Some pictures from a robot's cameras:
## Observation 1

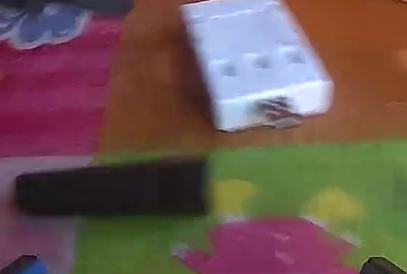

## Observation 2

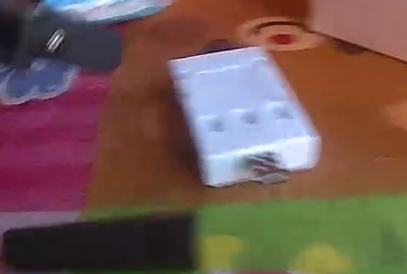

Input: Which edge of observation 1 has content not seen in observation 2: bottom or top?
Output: Bottom.
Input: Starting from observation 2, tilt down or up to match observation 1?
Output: Down.
